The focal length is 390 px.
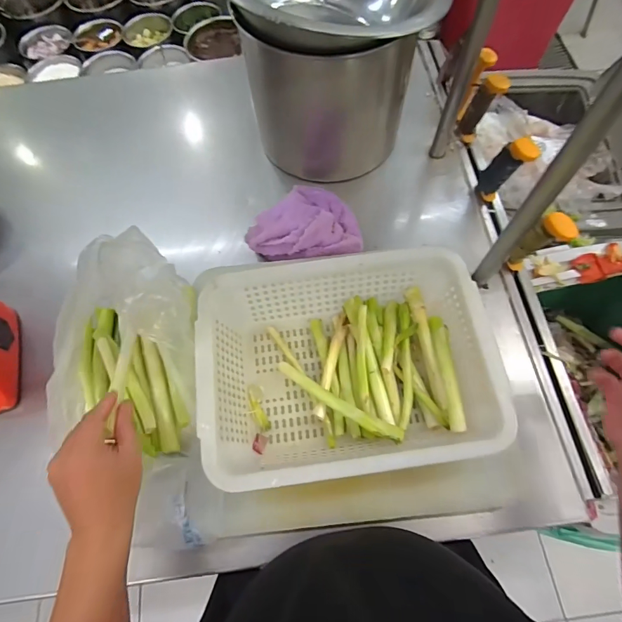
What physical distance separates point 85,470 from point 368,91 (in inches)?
22.74

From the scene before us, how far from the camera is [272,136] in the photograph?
0.644 meters

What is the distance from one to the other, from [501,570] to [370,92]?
1.330 metres

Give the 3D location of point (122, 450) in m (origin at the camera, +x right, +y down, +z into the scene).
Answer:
(-0.178, 0.132, 0.371)

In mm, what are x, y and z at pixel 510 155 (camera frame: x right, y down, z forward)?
(282, -219, 552)

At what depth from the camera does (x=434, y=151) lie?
675 mm

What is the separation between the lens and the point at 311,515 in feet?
1.419

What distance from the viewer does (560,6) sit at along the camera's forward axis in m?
1.634

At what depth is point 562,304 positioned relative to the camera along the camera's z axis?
1.013m

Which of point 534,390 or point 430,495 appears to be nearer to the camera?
point 430,495

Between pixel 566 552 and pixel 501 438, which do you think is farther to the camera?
pixel 566 552

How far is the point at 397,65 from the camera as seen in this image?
544 millimetres

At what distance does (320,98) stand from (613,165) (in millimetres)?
740

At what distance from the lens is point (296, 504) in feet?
1.422

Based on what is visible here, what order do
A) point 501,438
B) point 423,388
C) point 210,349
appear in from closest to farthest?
point 501,438
point 210,349
point 423,388

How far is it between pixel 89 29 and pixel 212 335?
997 mm

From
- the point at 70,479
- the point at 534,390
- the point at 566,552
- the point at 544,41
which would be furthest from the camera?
the point at 544,41

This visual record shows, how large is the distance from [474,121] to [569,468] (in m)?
0.549

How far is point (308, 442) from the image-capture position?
46.9 cm

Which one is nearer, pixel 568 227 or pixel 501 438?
pixel 501 438

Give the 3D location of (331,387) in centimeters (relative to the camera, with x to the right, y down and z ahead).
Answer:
(2.5, 9.4, 48.1)

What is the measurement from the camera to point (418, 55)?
2.607 ft

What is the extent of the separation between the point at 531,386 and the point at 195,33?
39.33 inches
